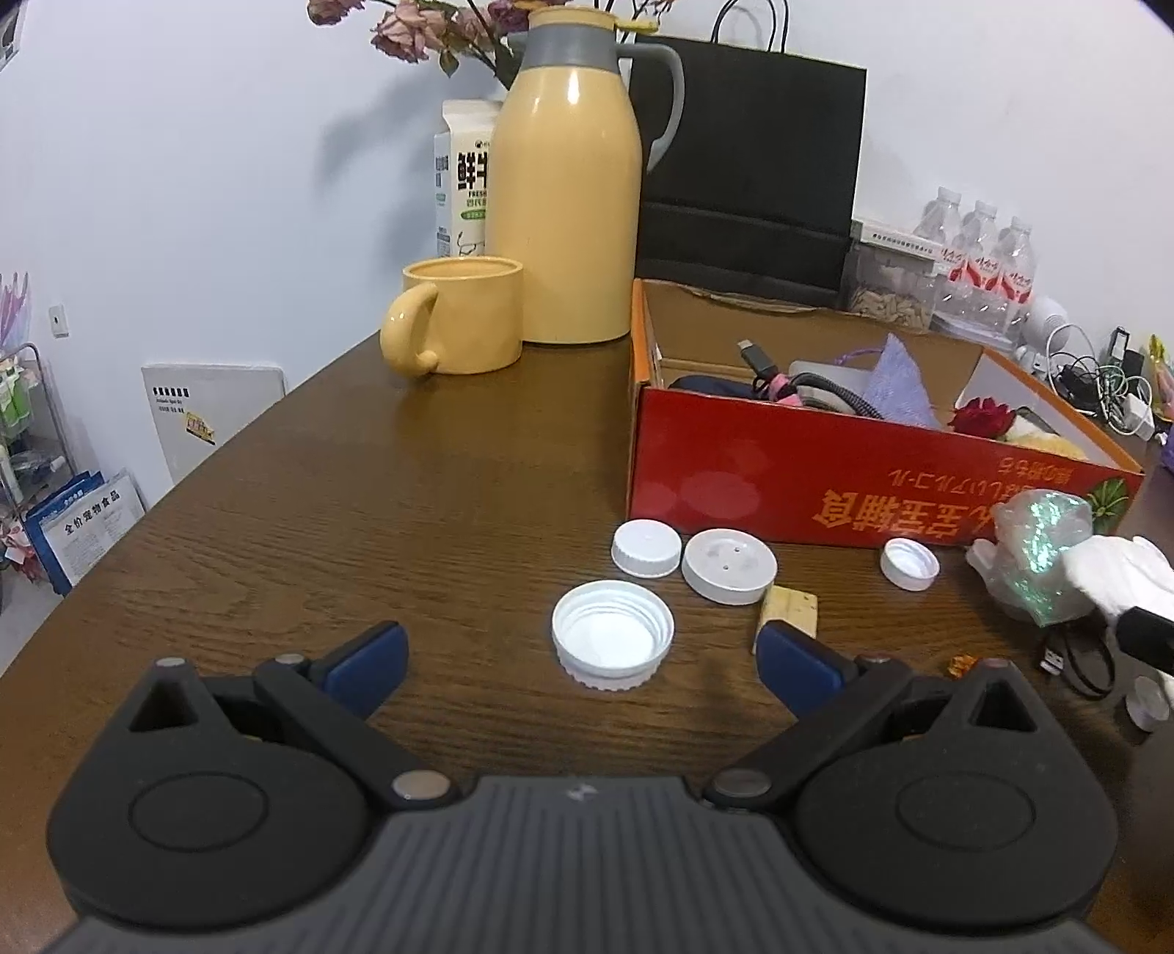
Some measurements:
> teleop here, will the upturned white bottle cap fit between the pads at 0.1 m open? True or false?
True.
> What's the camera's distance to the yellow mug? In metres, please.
0.379 m.
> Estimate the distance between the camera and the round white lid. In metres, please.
0.218 m.
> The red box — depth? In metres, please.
0.222 m.
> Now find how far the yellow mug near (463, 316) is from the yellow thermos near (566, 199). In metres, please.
0.134 m.
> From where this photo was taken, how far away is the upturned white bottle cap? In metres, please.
0.177 m.
